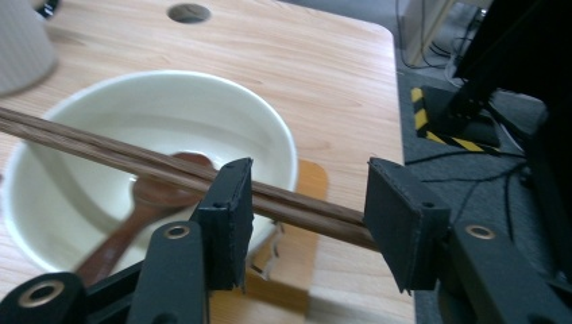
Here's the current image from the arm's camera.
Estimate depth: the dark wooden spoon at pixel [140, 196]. 14.0 cm
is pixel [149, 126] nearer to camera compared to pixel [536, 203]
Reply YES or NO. YES
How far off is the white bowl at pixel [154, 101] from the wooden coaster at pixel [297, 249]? 12.4 cm
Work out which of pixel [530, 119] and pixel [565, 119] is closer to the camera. Pixel [565, 119]
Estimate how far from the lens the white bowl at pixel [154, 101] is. 17.2 cm
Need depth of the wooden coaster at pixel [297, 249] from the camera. 18.3 cm
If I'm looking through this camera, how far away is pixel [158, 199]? 13.9 cm
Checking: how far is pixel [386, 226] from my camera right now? 8.5 cm
